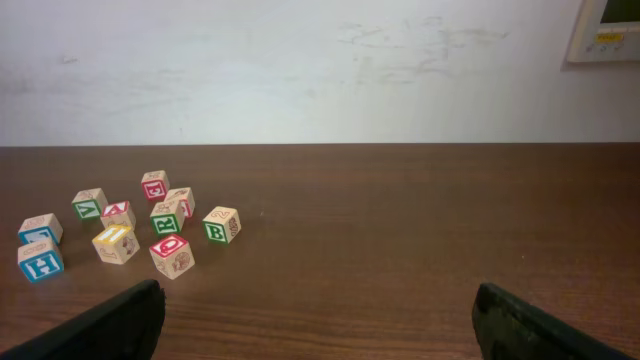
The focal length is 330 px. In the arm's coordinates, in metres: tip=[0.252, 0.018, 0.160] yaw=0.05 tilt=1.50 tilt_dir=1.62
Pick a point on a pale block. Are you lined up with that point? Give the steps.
Pale block: at (41, 228)
Spot straight below the gripper: below the picture
Gap right in the picture ≈ -0.335 m
Gap up in the picture ≈ 0.236 m
Picture right, in the arm's axes = (cos(yaw), sin(yaw)) = (cos(0.05), sin(0.05)) = (0.999, 0.050)
Picture up, in the arm's axes = (-sin(yaw), cos(yaw)) = (-0.050, 0.999)
Move = gap right · picture right + gap up · picture up = -0.335 · (0.999, 0.050) + 0.236 · (-0.050, 0.999) = (-0.346, 0.219) m
Goal = tip + move = (0.252, 0.018) + (-0.346, 0.219) = (-0.094, 0.237) m
Distance to move = √((-0.346)² + 0.219²) = 0.409 m
Lined up (within 0.02 m)? 0.409 ≥ 0.02, so no
